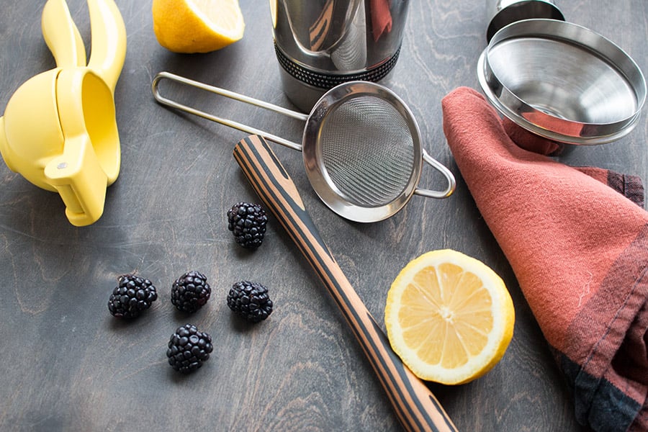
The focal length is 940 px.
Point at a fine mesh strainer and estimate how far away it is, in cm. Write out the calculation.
Position in the image: (348, 147)
Edges: (158, 74), (454, 186)
Size in pixels = sqrt((454 - 158)**2 + (186 - 74)**2) = 316 px
Actual size ~ 17.4 cm
Depth = focal length * actual size / size in pixels = 940 * 17.4 / 316 = 51.8 cm
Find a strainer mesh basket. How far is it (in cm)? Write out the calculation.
Position in the image: (367, 150)
Edges: (353, 98), (381, 204)
Size in pixels = sqrt((381 - 353)**2 + (204 - 98)**2) = 110 px
Actual size ~ 6.1 cm
Depth = focal length * actual size / size in pixels = 940 * 6.1 / 110 = 52.1 cm
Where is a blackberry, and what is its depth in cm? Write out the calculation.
Position in the image: (131, 297)
Edges: (109, 310), (152, 284)
Size in pixels = sqrt((152 - 109)**2 + (310 - 284)**2) = 50 px
Actual size ~ 2.6 cm
Depth = focal length * actual size / size in pixels = 940 * 2.6 / 50 = 48.9 cm
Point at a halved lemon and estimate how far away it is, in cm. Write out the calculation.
Position in the image: (449, 317)
Edges: (423, 255), (474, 379)
Size in pixels = sqrt((474 - 423)**2 + (379 - 255)**2) = 134 px
Actual size ~ 6.4 cm
Depth = focal length * actual size / size in pixels = 940 * 6.4 / 134 = 44.9 cm
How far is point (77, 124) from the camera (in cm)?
48.4
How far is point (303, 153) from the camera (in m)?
0.526
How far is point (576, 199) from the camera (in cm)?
48.4
